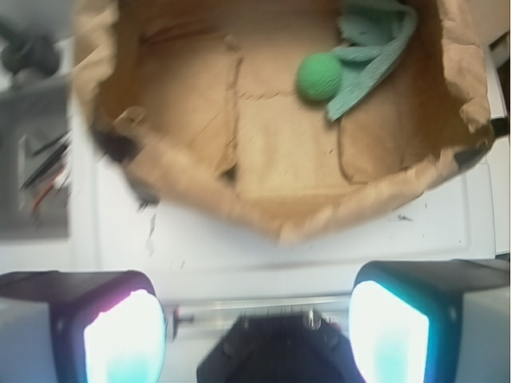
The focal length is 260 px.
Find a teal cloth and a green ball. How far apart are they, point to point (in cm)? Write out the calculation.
Teal cloth: at (380, 27), depth ≈ 22.1 cm
Green ball: at (318, 77), depth ≈ 22.5 cm
Offset in the image plane ≈ 7.5 cm
Depth offset = 22.5 - 22.1 = 0.4 cm
Straight-line distance = sqrt(offset in the image plane^2 + depth offset^2) = sqrt(7.5^2 + 0.4^2) = 7.5 cm
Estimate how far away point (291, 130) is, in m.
0.257
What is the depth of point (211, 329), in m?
0.227
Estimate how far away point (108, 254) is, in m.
0.239
